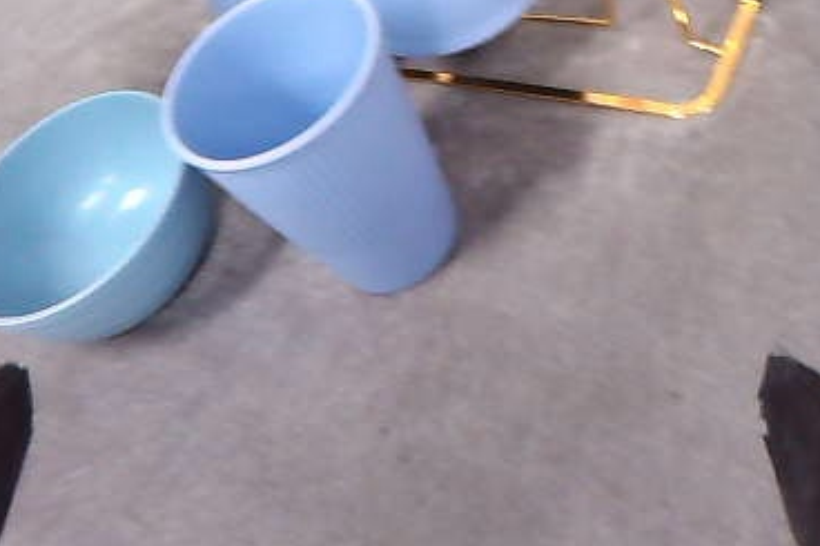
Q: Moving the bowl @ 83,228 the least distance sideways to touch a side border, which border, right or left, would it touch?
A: left
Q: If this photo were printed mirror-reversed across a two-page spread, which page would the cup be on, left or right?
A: right
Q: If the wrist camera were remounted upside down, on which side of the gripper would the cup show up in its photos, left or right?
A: right
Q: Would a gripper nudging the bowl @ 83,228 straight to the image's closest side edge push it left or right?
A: left
